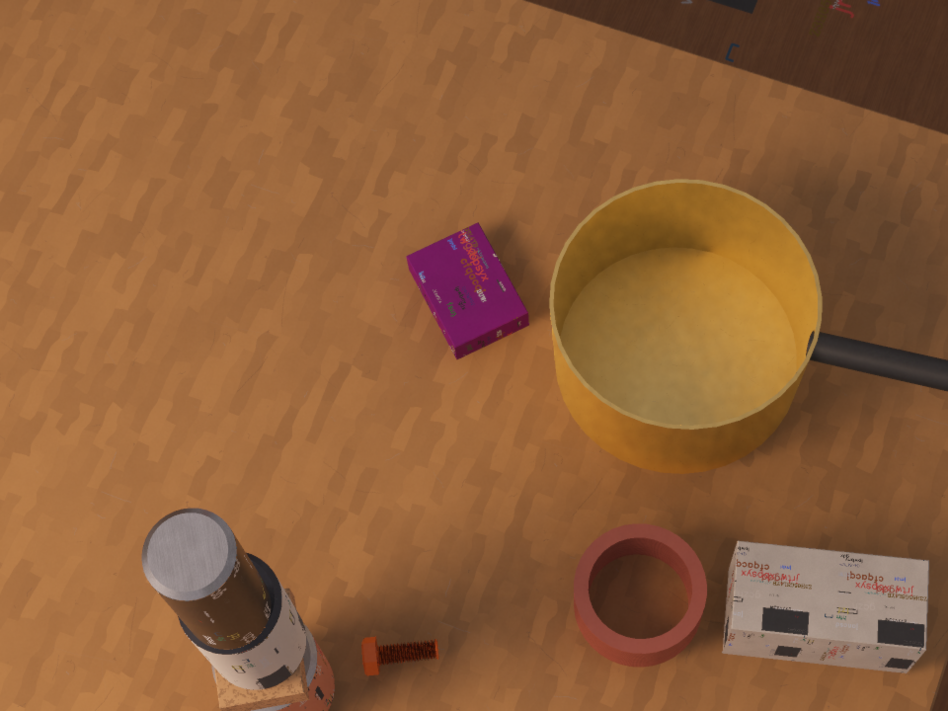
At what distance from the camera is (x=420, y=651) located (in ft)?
4.49

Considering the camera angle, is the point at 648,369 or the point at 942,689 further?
the point at 942,689

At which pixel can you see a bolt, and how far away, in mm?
[394,654], 1372 mm

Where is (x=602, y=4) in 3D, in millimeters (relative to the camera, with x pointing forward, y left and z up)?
(2605, -182, 496)

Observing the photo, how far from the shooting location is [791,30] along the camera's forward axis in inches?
101.37

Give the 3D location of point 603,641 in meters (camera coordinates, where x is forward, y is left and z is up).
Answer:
(1.337, -0.094, -0.207)

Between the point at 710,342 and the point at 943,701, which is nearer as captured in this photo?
the point at 710,342

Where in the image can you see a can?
(206, 578)

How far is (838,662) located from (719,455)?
0.576ft

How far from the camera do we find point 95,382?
1481mm

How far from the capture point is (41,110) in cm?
157.5

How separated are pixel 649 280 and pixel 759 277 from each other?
88 millimetres

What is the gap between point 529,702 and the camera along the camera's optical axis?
1371 millimetres

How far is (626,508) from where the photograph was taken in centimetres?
142.2

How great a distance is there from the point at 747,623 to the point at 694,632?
0.241 feet

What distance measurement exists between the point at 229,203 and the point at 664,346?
380 millimetres

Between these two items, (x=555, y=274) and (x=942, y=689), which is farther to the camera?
(x=942, y=689)

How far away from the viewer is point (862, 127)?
5.019 feet

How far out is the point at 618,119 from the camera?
1.54 metres
